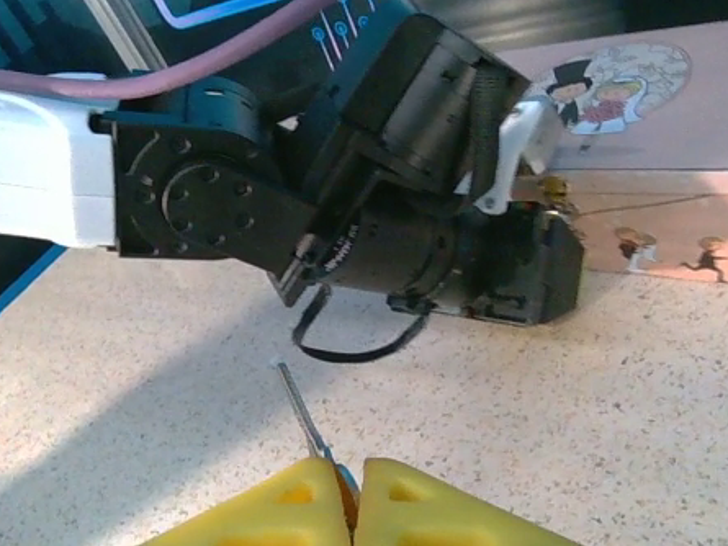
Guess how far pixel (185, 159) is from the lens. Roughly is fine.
About 235 mm.
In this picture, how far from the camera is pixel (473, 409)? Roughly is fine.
The depth is 394 mm.
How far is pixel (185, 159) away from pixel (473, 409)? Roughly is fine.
~242 mm
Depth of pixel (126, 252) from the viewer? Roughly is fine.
I'd estimate 249 mm.
